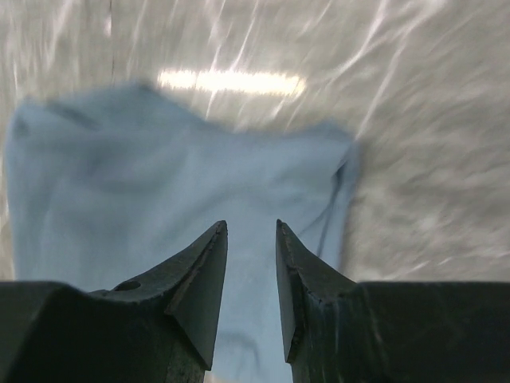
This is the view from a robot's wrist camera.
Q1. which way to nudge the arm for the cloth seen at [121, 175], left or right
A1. left

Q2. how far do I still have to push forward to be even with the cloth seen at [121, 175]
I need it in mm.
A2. 106

